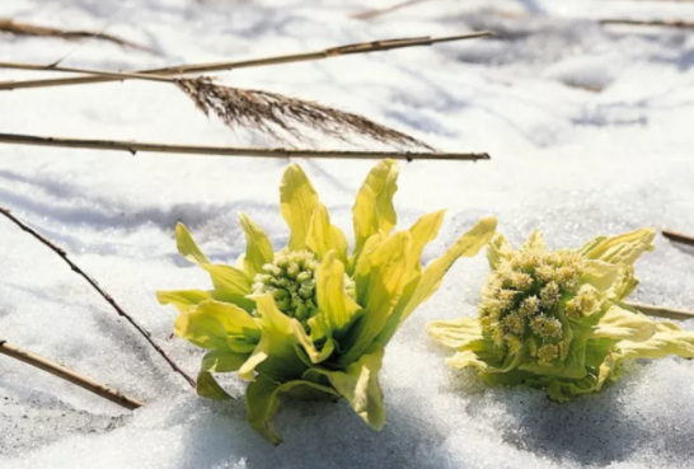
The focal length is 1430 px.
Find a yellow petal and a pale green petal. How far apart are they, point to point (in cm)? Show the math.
Yellow petal: pixel (375, 203), depth ≈ 46.4 cm
Pale green petal: pixel (378, 291), depth ≈ 45.0 cm
Difference in the image plane ≈ 2.8 cm
Depth difference = 46.4 - 45.0 = 1.4 cm
Straight-line distance = sqrt(difference in the image plane^2 + depth difference^2) = sqrt(2.8^2 + 1.4^2) = 3.1 cm
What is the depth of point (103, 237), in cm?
61.1
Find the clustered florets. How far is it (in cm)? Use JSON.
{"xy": [537, 301], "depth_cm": 46.7}
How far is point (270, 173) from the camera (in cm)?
67.6
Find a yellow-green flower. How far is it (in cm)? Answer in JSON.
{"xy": [313, 300], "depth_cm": 45.3}
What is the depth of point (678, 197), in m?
0.616
